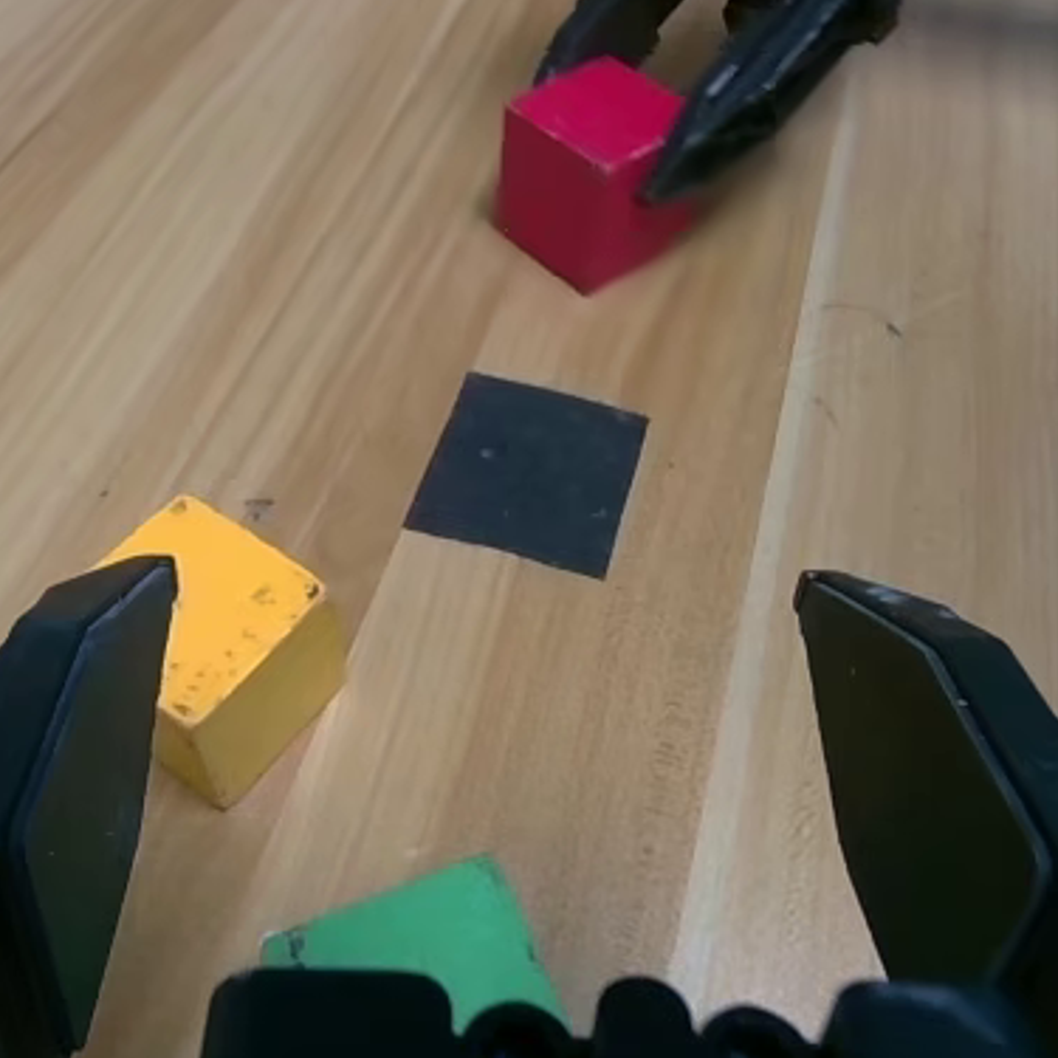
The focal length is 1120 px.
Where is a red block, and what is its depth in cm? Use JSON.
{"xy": [579, 136], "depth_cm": 29.4}
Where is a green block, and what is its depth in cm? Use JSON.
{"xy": [450, 926], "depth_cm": 16.8}
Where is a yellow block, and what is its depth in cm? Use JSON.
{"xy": [255, 658], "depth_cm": 19.9}
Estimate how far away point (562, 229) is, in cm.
30.8
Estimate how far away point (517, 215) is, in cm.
32.1
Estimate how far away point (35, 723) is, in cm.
8.5
